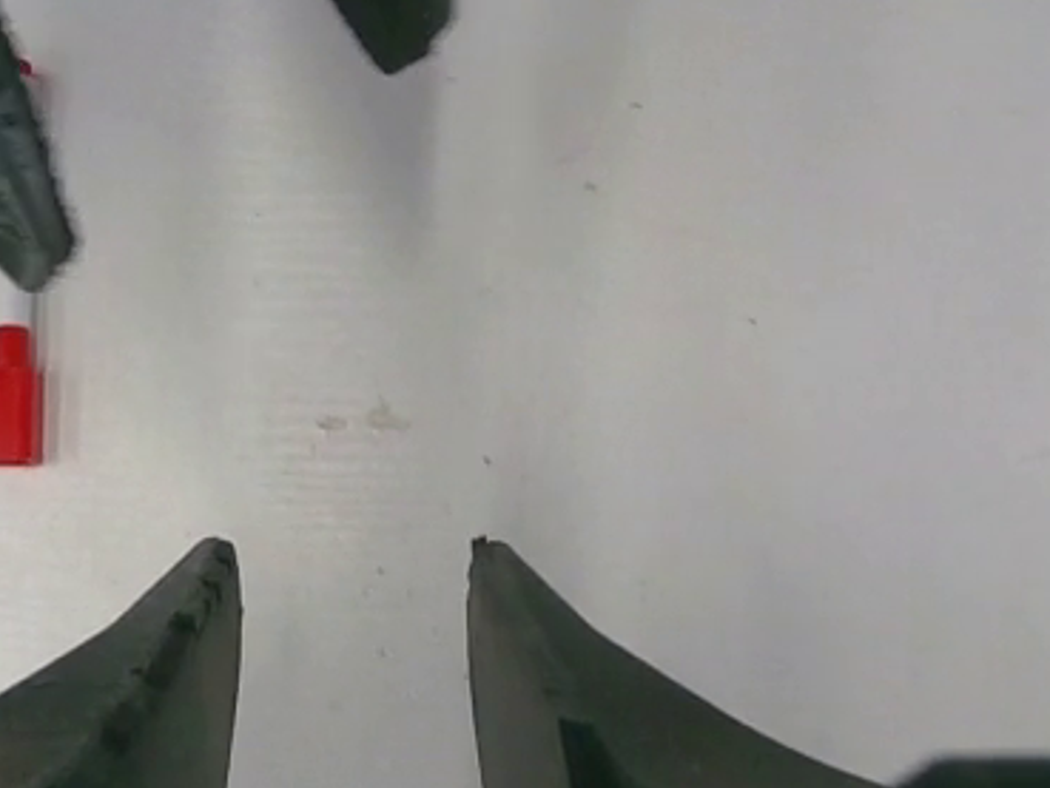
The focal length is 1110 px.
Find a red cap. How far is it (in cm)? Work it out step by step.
Position in the image: (9, 413)
Edge pixels: (11, 325), (11, 465)
Size in the image = 465 - 325 = 140 px
Real size ≈ 3.4 cm
Depth = focal length · real size / size in the image = 1110 · 3.4 / 140 = 27.0 cm
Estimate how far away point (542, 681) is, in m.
0.096
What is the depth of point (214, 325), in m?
0.281
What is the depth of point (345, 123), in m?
0.290
